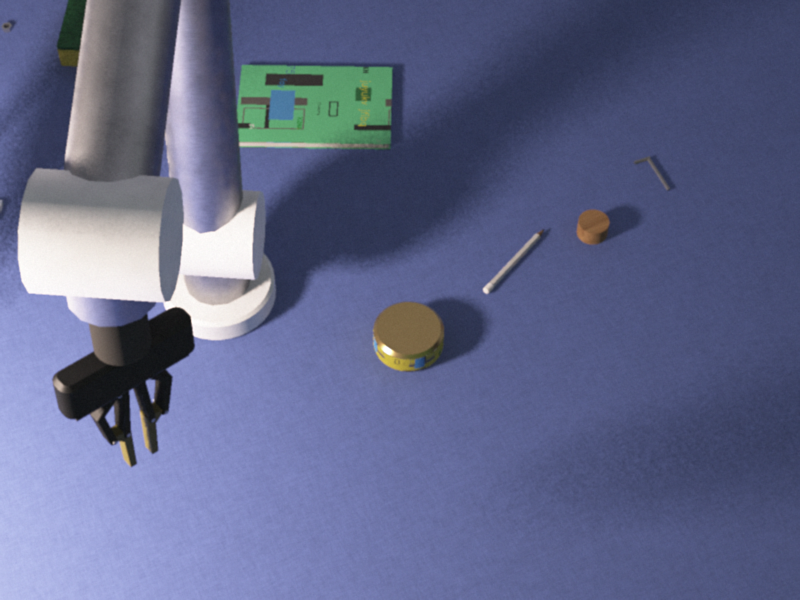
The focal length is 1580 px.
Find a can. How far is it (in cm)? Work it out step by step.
Pixel: (408, 336)
Edge pixels: (373, 336), (443, 336)
Size in pixels = 443 - 373 = 70 px
True size ~ 8.4 cm
Depth = focal length * true size / size in pixels = 1580 * 8.4 / 70 = 189.6 cm
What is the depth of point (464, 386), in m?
1.885
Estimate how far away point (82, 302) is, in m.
1.328
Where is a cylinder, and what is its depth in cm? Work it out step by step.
Pixel: (592, 227)
Edge pixels: (593, 210), (593, 244)
Size in pixels = 244 - 210 = 34 px
True size ~ 4.4 cm
Depth = focal length * true size / size in pixels = 1580 * 4.4 / 34 = 204.5 cm
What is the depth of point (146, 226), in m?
1.265
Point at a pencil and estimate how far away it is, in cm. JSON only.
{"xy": [512, 262], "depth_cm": 198.5}
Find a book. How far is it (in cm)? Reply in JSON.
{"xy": [315, 107], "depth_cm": 213.6}
